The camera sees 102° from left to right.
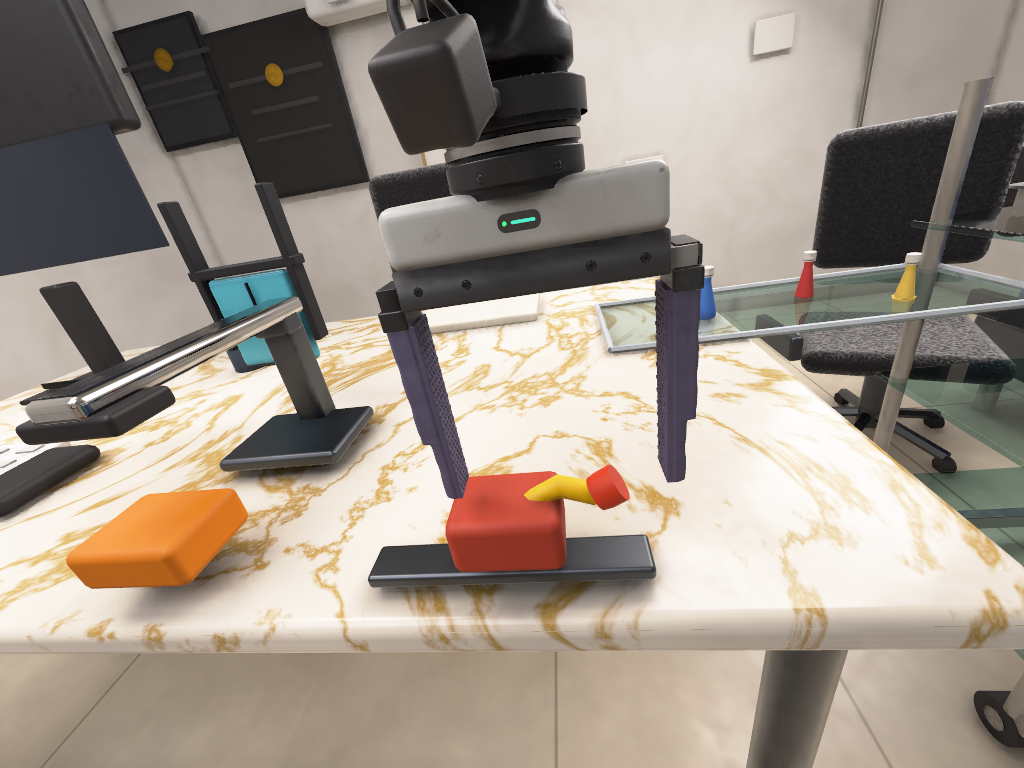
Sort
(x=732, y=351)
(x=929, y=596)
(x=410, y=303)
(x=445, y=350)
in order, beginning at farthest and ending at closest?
(x=445, y=350) → (x=732, y=351) → (x=929, y=596) → (x=410, y=303)

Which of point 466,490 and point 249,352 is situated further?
point 249,352

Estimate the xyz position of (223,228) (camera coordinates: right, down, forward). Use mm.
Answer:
(-2072, -1117, 2972)

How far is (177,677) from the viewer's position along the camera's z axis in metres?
1.113

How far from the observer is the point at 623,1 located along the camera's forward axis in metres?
2.228

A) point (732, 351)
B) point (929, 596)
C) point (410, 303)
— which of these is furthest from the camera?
point (732, 351)

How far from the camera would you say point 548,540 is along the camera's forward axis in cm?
26.8

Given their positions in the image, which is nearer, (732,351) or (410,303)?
(410,303)

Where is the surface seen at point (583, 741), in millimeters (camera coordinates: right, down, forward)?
(146, 730, 846)

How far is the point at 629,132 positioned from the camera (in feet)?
8.169

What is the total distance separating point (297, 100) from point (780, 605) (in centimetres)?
325.6

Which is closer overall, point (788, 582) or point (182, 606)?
point (788, 582)

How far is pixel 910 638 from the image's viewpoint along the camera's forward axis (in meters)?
0.257

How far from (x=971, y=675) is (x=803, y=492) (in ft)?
3.197

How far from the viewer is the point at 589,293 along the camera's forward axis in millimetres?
1043

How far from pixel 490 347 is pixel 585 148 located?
2.276m

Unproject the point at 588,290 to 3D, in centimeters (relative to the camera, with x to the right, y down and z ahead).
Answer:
(19.8, -24.2, 107.1)

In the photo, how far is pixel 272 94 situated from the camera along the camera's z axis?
2505 millimetres

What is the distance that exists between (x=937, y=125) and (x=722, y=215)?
57.26 inches

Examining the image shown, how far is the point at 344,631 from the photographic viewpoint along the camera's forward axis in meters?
0.313

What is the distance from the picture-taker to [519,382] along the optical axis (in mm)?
643

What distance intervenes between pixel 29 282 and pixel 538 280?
116.47 inches

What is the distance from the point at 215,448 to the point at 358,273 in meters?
2.675
